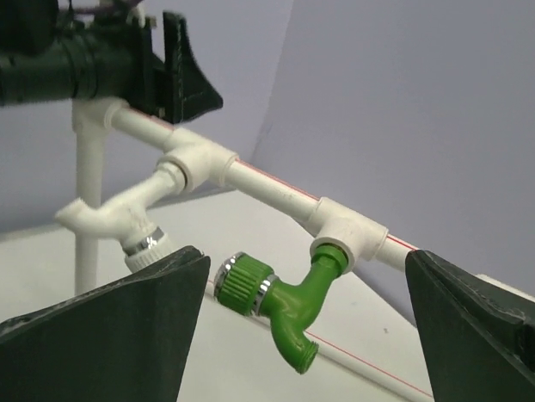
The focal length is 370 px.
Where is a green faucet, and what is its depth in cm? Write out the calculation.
Location: (249, 290)
Edges: (217, 275), (319, 310)
Size in the image = √((319 − 217)² + (310 − 275)²) = 108 px
Physical size ≈ 7.1 cm
Depth = focal length × physical size ÷ size in the image = 370 × 7.1 ÷ 108 = 24.3 cm
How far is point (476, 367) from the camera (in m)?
0.09
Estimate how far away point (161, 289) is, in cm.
10.2
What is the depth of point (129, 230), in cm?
26.0
